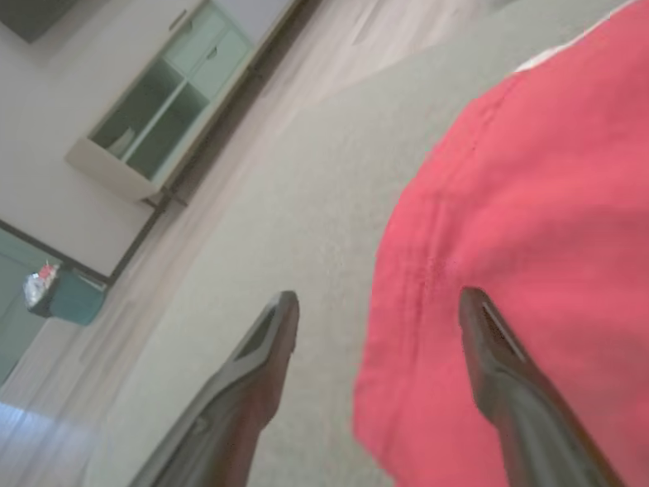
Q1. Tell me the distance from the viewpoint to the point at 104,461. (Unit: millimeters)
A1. 336 mm.

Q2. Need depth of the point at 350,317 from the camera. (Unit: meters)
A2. 0.201 m.

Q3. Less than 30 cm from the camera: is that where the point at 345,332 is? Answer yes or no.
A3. Yes.

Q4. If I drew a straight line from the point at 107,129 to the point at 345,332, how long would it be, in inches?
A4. 79.6 in.

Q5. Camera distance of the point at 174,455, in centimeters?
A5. 6.4 cm.

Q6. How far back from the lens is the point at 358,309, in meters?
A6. 0.199 m.

